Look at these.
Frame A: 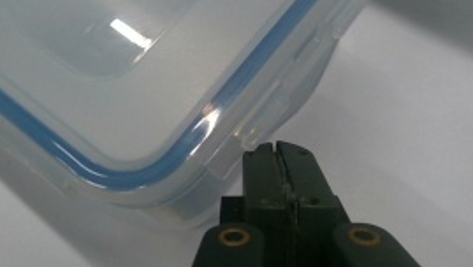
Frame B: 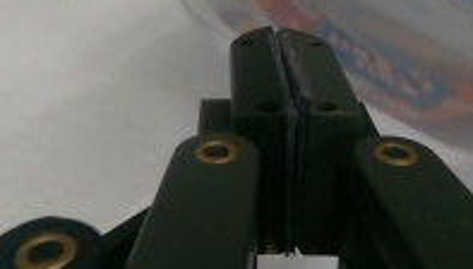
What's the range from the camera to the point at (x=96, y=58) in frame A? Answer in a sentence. The camera is separated from the point at (x=96, y=58) in frame A by 7.1 inches.
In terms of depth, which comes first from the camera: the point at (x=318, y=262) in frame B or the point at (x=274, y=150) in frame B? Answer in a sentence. Of the point at (x=318, y=262) in frame B and the point at (x=274, y=150) in frame B, the camera is closer to the point at (x=274, y=150) in frame B.
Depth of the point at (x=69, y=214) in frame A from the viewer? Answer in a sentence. The distance from the camera to the point at (x=69, y=214) in frame A is 6.0 inches.
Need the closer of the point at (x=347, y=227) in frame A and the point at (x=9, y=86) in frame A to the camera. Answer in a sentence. Comparing how far the point at (x=347, y=227) in frame A and the point at (x=9, y=86) in frame A are from the camera, the nearer is the point at (x=347, y=227) in frame A.
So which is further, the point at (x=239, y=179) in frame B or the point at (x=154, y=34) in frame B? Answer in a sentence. Comparing the point at (x=154, y=34) in frame B and the point at (x=239, y=179) in frame B, the more distant object is the point at (x=154, y=34) in frame B.
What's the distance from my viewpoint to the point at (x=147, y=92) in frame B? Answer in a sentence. The point at (x=147, y=92) in frame B has a depth from the camera of 5.5 inches.
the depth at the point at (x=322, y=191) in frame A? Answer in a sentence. The camera's distance to the point at (x=322, y=191) in frame A comes out to 3.3 inches.
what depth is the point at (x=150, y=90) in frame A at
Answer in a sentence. In camera coordinates, the point at (x=150, y=90) in frame A has a depth of 3.8 inches.
